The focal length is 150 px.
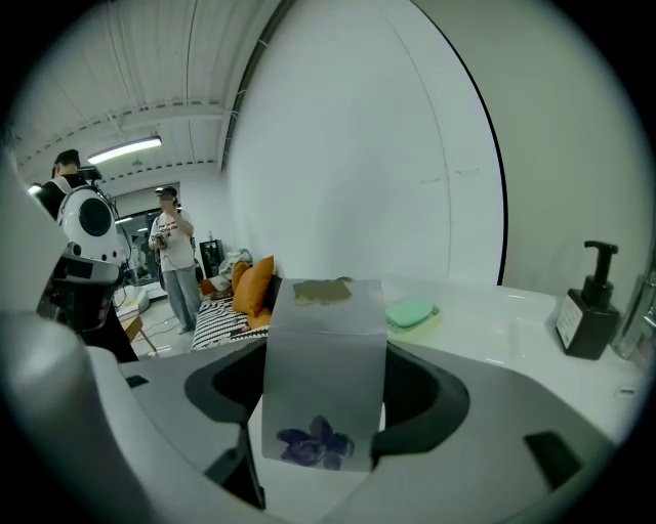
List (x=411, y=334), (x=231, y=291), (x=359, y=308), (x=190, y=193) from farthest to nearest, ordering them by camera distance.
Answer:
(x=190, y=193) → (x=231, y=291) → (x=411, y=334) → (x=359, y=308)

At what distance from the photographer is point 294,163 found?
1.963ft

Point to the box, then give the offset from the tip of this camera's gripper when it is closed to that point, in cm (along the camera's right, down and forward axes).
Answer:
(323, 379), offset (0.6, 1.8, -2.4)

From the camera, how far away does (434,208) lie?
0.251 m

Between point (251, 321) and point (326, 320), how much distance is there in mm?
941

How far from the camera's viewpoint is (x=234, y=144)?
1726 millimetres

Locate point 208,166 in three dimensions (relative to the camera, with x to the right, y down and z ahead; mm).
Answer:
(-2647, -2236, 2673)

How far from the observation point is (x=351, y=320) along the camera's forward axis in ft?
0.300

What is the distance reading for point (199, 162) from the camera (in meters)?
2.519

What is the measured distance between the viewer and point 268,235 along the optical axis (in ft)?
3.498

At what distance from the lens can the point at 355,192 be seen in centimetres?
39.5

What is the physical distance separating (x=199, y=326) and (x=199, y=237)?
9.373 ft

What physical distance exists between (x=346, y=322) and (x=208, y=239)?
3937 millimetres

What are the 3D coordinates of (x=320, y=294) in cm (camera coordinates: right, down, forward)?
(-0.3, 1.9, 10.0)

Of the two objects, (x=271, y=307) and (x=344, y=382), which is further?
(x=271, y=307)

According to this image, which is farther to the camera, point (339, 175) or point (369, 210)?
point (339, 175)

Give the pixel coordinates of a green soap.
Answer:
[413,312]

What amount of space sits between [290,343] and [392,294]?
0.277 m

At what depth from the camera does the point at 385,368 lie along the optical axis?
8.2 cm

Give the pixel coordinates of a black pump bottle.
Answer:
(587,308)
